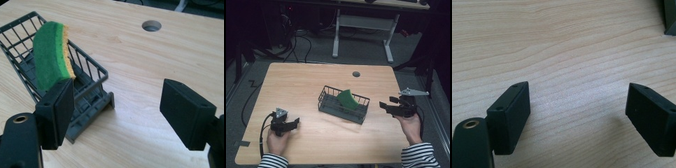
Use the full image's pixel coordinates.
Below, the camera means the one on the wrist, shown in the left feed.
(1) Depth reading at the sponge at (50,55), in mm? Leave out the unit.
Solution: 210
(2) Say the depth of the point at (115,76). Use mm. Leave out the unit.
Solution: 315
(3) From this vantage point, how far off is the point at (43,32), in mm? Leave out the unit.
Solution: 224
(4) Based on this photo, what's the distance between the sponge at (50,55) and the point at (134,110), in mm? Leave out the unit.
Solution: 165
